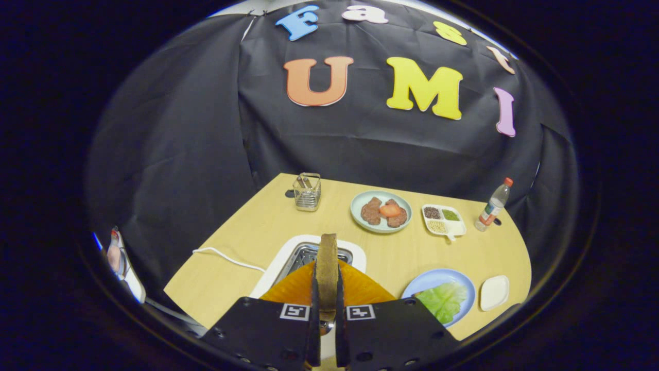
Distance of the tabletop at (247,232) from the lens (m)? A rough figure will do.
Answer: 0.41
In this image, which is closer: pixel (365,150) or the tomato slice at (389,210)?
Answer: tomato slice at (389,210)
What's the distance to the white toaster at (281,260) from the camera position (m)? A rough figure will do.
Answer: 0.19
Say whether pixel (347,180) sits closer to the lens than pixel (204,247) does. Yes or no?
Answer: no
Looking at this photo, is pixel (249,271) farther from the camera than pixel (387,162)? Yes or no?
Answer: no
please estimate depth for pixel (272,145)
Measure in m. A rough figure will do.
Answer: 0.77
